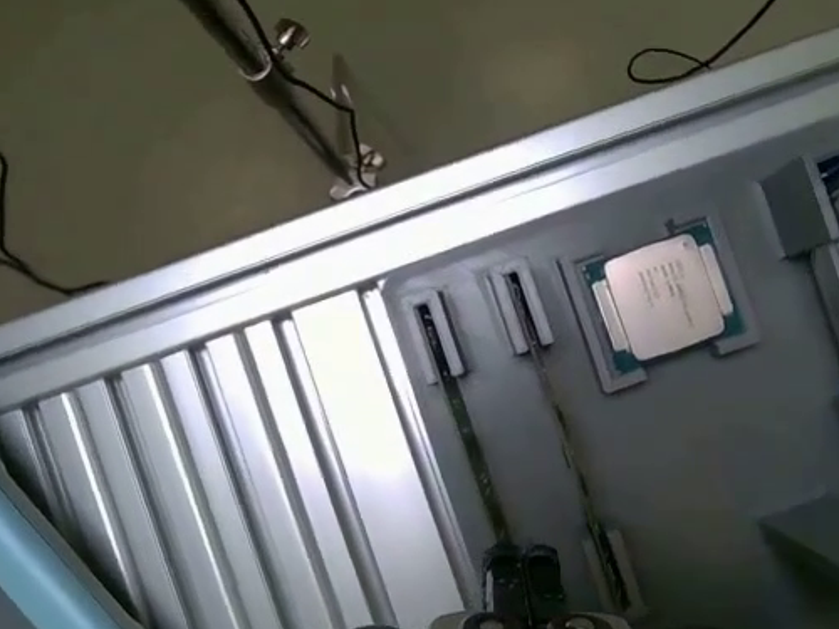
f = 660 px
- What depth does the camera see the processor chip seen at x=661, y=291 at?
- ~25.7 centimetres
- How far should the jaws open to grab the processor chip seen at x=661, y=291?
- ~4.2 centimetres
